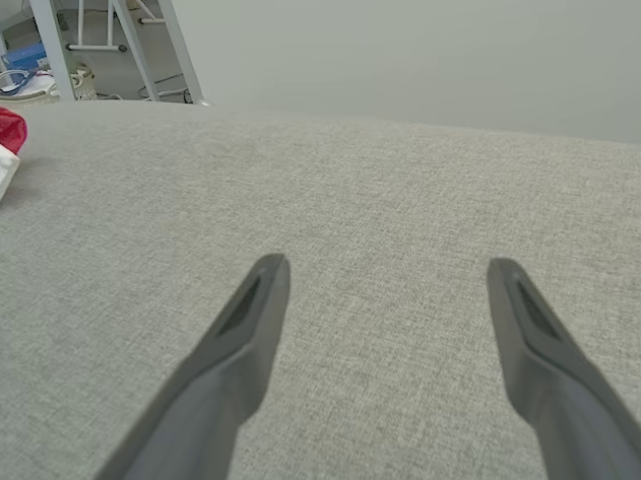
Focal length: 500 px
Tell me the distance from the viewpoint to point <610, 58>. I need it in cm.
Answer:
44.7 centimeters
Tell me the distance from the viewpoint to point <260, 324>. I need it in cm.
Answer:
8.8 centimeters
Tell me the distance from the viewpoint to point <421, 383>. I need it in cm.
Answer:
16.1 centimeters
Tell me the distance from the viewpoint to point <581, 160>. I need it in cm.
Answer:
26.3 centimeters
